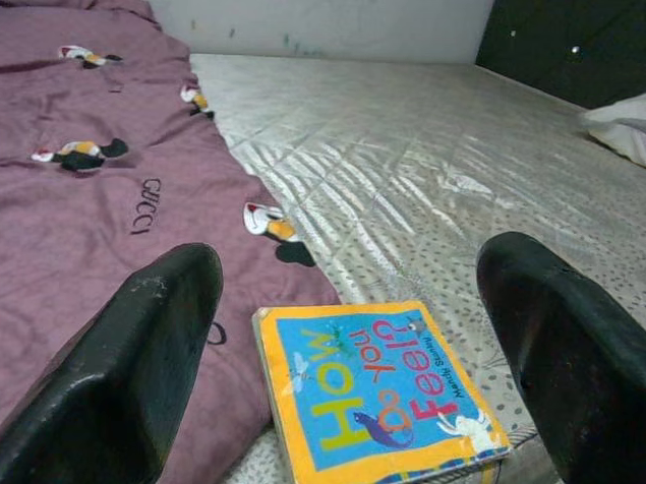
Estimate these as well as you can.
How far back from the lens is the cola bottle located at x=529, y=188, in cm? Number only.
not visible

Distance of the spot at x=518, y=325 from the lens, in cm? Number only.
8.3

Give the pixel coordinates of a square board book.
x=378, y=389

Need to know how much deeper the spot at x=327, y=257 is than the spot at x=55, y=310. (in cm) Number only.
17.8

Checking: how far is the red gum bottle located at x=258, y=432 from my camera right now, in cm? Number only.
no red gum bottle in this image

